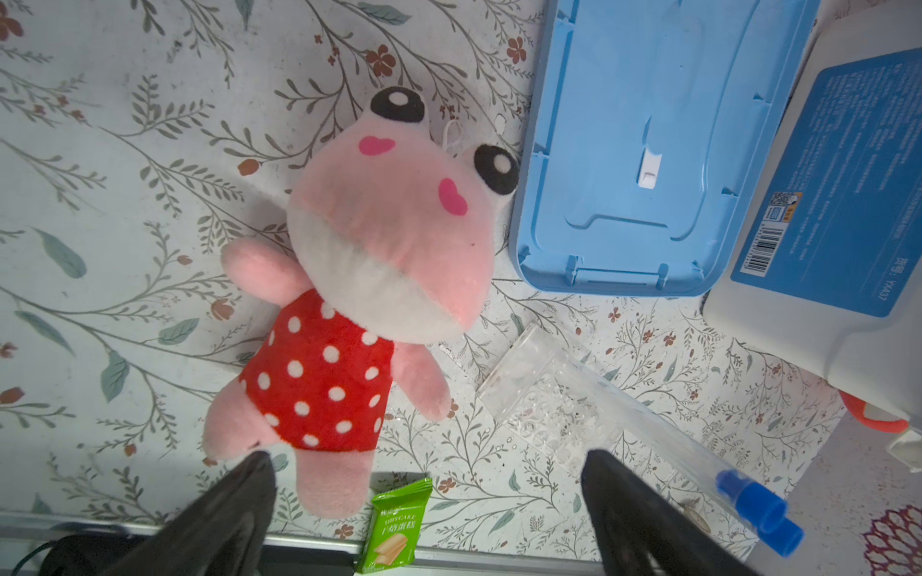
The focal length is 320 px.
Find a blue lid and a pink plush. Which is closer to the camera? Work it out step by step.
Blue lid: at (664, 80), depth ≈ 24.6 cm
Pink plush: at (392, 209), depth ≈ 12.9 cm
Comparison: 12.9 < 24.6
Closer to the camera: pink plush
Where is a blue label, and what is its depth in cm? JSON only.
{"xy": [805, 260], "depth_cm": 26.7}
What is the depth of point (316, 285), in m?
0.153
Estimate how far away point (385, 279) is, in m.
0.137
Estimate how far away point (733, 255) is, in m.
0.314
